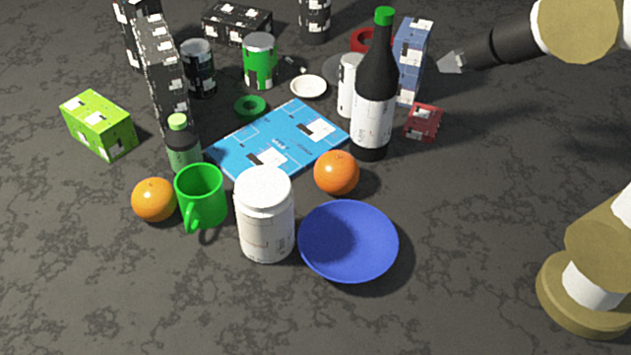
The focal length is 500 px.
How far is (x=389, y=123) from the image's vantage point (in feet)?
3.01

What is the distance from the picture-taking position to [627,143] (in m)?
1.02

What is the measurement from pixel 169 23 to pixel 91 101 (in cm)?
44.2

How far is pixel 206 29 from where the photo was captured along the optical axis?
1.23 m

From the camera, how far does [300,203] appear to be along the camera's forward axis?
90.3cm

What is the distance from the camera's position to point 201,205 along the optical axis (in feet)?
2.67

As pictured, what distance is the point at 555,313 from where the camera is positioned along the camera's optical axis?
75.0 centimetres

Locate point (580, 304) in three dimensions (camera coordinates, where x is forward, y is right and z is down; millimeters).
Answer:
(742, 375, 179)

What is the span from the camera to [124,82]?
3.735ft

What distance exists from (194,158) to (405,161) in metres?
0.40

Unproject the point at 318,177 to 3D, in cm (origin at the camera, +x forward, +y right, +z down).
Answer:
(88.2, 0.5, -0.1)

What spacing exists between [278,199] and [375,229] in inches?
8.18

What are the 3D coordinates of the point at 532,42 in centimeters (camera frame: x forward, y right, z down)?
(66.1, 28.2, -17.6)

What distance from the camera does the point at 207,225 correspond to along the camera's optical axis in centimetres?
85.5

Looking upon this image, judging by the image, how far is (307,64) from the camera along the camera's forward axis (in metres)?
1.19
